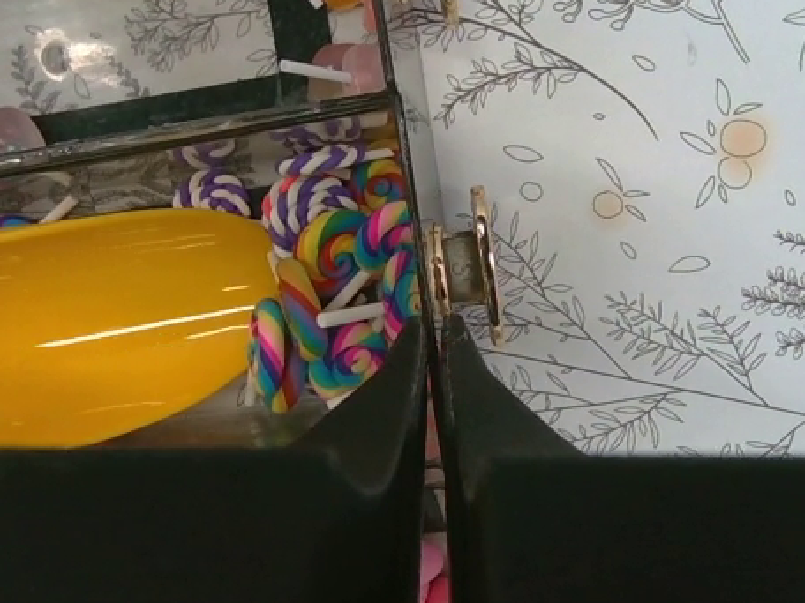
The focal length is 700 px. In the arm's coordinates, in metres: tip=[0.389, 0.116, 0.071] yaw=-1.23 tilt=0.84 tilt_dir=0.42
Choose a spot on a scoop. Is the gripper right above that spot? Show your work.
Scoop: at (53, 332)
Where the gripper would land: (456, 299)
Error right in the picture ≈ -0.100 m
Error up in the picture ≈ -0.005 m
Picture right, in the arm's axes = (cos(yaw), sin(yaw)) = (cos(-1.23), sin(-1.23)) = (0.334, -0.942)
Picture up, in the arm's axes = (-sin(yaw), cos(yaw)) = (0.942, 0.334)
Move = error right · picture right + error up · picture up = -0.100 · (0.334, -0.942) + (-0.005) · (0.942, 0.334) = (-0.038, 0.093) m
Target = tip + move = (0.389, 0.116) + (-0.038, 0.093) = (0.351, 0.209) m
Length of the move = √((-0.038)² + 0.093²) = 0.100 m
Lined up (within 0.02 m)? 0.100 ≥ 0.02, so no
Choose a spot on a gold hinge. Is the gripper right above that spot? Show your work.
Gold hinge: at (472, 261)
Where the gripper would land: (456, 299)
Error right in the picture ≈ 0.007 m
Error up in the picture ≈ 0.014 m
Picture right, in the arm's axes = (cos(yaw), sin(yaw)) = (cos(-1.23), sin(-1.23)) = (0.334, -0.942)
Picture up, in the arm's axes = (-sin(yaw), cos(yaw)) = (0.942, 0.334)
Move = error right · picture right + error up · picture up = 0.007 · (0.334, -0.942) + 0.014 · (0.942, 0.334) = (0.016, -0.002) m
Target = tip + move = (0.389, 0.116) + (0.016, -0.002) = (0.405, 0.114) m
Length of the move = √(0.016² + (-0.002)²) = 0.016 m
Lined up (within 0.02 m)? 0.016 < 0.02, so yes
